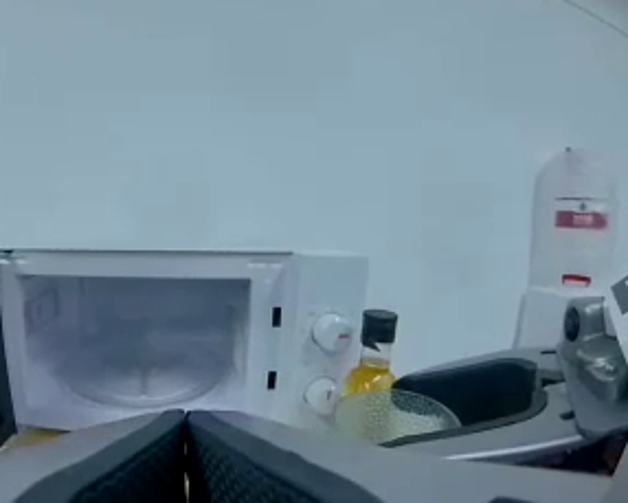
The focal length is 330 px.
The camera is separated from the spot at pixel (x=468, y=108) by 1182 mm.
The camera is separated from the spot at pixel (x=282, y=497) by 65 mm.
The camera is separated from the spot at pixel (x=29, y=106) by 739 mm.
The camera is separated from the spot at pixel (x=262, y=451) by 75 mm.
